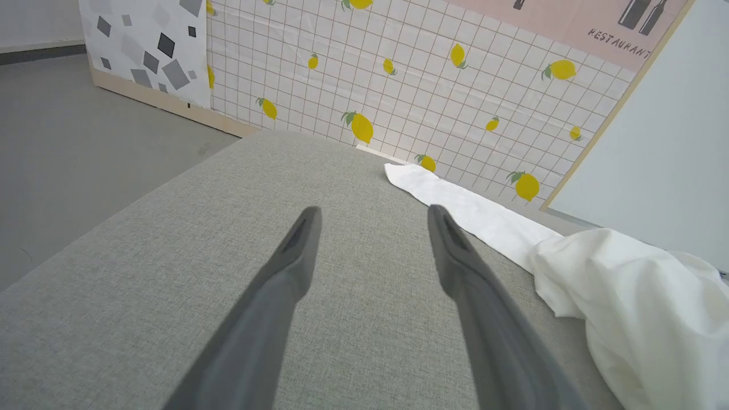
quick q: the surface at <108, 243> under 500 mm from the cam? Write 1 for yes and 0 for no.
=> 1
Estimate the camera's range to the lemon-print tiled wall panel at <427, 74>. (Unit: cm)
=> Approximately 82.8 cm.
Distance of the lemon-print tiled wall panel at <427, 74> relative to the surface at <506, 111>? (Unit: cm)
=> The distance is about 26.0 cm.
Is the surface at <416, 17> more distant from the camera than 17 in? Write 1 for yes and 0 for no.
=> 1
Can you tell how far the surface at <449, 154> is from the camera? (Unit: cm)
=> The surface at <449, 154> sits about 93.5 cm away.
